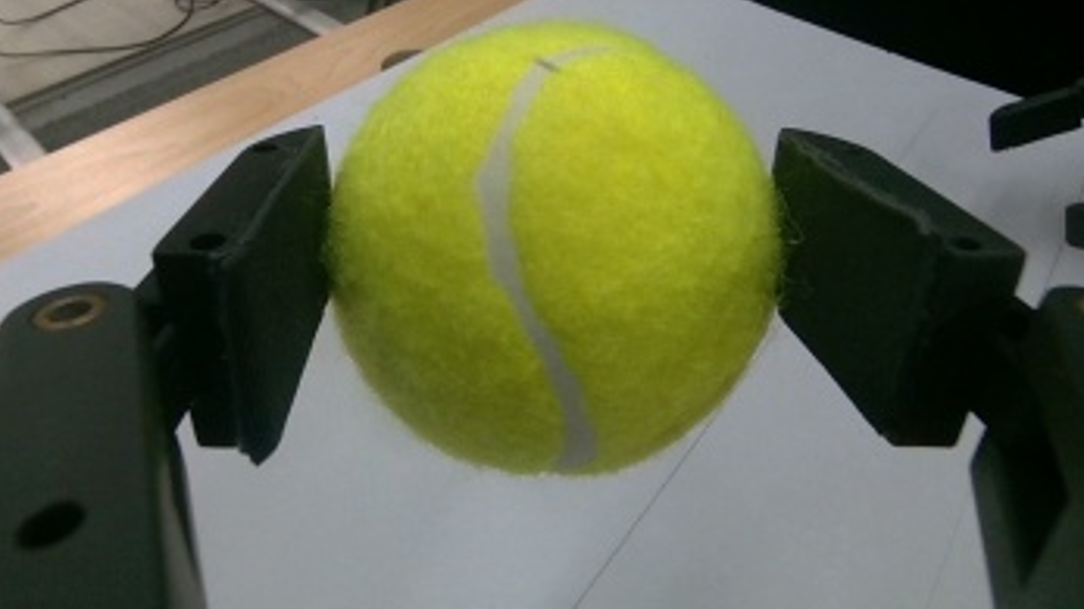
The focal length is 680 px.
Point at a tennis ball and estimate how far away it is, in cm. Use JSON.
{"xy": [554, 248], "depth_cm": 8.5}
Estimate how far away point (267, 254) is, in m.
0.084
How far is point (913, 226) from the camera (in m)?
0.079
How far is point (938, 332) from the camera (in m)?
0.078
